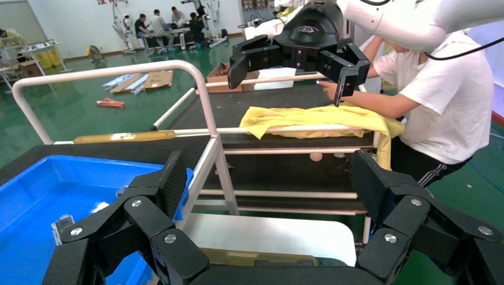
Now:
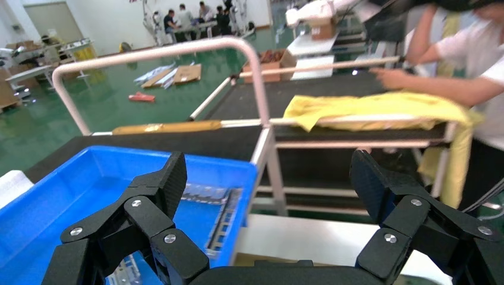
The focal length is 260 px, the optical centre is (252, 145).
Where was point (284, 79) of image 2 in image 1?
[246, 89]
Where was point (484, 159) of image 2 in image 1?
[410, 161]
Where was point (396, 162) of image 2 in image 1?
[344, 166]
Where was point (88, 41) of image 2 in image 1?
[53, 43]
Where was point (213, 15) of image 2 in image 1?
[186, 21]
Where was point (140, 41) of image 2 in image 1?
[110, 44]
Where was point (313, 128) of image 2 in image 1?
[264, 136]
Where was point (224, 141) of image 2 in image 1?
[176, 149]
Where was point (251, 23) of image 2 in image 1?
[223, 30]
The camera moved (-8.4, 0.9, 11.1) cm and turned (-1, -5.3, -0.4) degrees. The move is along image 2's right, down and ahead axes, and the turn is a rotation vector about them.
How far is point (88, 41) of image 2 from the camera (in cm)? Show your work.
Match in image 1: (53, 43)
Lens distortion: small
Corrected for the turn = (53, 43) rotated by (1, 5.3, 0.4) degrees = (88, 43)
Shift in y = 43 - 41 = 2 px, too small to triangulate
Depth ~ 693.5 cm
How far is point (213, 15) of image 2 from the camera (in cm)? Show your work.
Match in image 1: (186, 21)
Lens distortion: small
Corrected for the turn = (186, 21) rotated by (1, 5.3, 0.4) degrees = (212, 17)
Shift in y = 17 - 15 = 2 px, too small to triangulate
Depth ~ 672.1 cm
